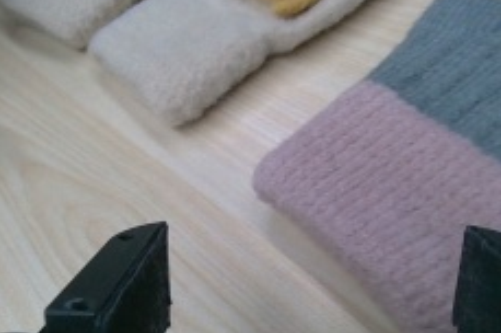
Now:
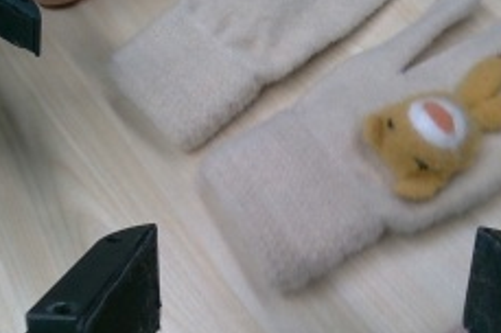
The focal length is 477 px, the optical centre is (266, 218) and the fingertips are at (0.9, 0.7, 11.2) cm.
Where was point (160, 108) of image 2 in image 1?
[47, 9]
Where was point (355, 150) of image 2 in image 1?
out of view
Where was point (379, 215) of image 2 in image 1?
[259, 33]
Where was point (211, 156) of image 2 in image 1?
[99, 33]
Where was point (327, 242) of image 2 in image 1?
[211, 61]
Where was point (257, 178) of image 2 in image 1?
[142, 36]
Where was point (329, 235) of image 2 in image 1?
[213, 55]
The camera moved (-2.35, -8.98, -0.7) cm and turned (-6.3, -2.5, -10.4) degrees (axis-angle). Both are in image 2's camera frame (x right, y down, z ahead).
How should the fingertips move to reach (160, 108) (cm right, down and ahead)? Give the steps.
In image 1: (47, 9)
Lens distortion: small
With the camera's turn undone = (47, 9) rotated by (6.3, 2.5, 10.4) degrees = (107, -89)
Disparity in y = -89 - 108 = -197 px
Pixels from centre = -89 - 218 = -307 px
Depth = (focal length · move down - pixels from centre · move ahead) / disparity = (477 · (-8.98) - (-307) · (-0.7)) / (-197) = (-4283.46 - 214.9) / (-197) = -4498.36 / (-197) = 22.8 cm
Right of the camera = (x - centre x) · depth / focal length = (160 - 266) · 22.8 / 477 = -5.1 cm
Down from the camera = (y - centre y) · depth / focal length = (108 - 218) · 22.8 / 477 = -5.3 cm
From the fingertips = (right, down, depth) - fingertips = (-5.1, -5.3, 22.8) - (0.9, 0.7, 11.2) = (-6.0, -6.0, 11.6) cm
Between the fingers? no
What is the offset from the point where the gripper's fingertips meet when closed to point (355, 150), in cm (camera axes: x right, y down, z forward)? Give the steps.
In image 1: out of view, so can't triangulate
Depth by eye ≈ 20.1 cm
Right of the camera = (x - centre x) · depth / focal length = (355 - 266) · 20.1 / 477 = 3.8 cm
Down from the camera = (y - centre y) · depth / focal length = (150 - 218) · 20.1 / 477 = -2.9 cm
From the fingertips = (right, down, depth) - fingertips = (3.8, -2.9, 20.1) - (0.9, 0.7, 11.2) = (2.9, -3.6, 8.9) cm
Between the fingers? no
